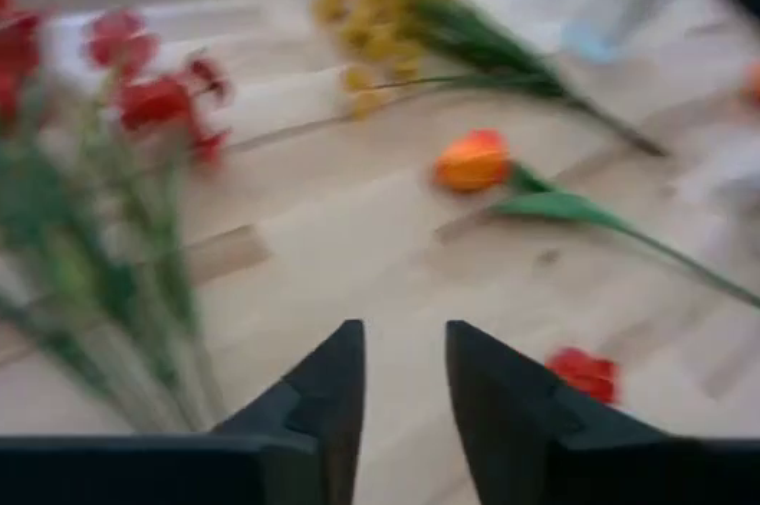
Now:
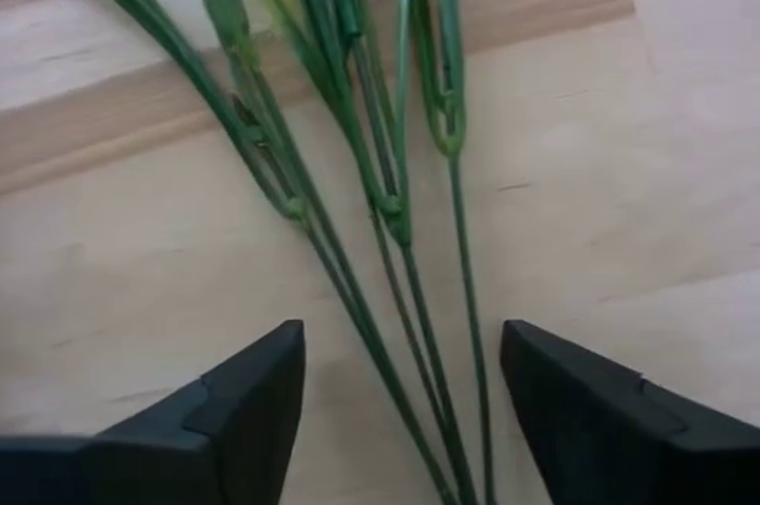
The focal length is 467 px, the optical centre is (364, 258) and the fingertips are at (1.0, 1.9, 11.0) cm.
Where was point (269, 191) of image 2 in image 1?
[90, 379]
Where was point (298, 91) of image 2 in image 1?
[93, 322]
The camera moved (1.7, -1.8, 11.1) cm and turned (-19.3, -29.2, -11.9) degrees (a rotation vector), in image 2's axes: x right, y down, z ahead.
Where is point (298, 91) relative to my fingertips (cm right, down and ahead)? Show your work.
Match in image 1: (93, 322)
Lens distortion: small
Without the rotation = (93, 322) rotated by (19.3, 29.2, 11.9) degrees = (363, 135)
Shift in x = 363 - 298 = 65 px
Pixels from centre = 363 - 364 = -1 px
Depth = (focal length * move right - pixels from centre * move ahead) / shift = (467 * 1.7 - (-1) * 11.1) / 65 = (793.9 - (-11.1)) / 65 = 805 / 65 = 12.4 cm
Right of the camera = (x - centre x) * depth / focal length = (298 - 364) * 12.4 / 467 = -1.8 cm
Down from the camera = (y - centre y) * depth / focal length = (91 - 258) * 12.4 / 467 = -4.4 cm
Offset = (right, down, depth) - fingertips = (-1.8, -4.4, 12.4) - (1.0, 1.9, 11.0) = (-2.8, -6.3, 1.4) cm
Between the fingers? no
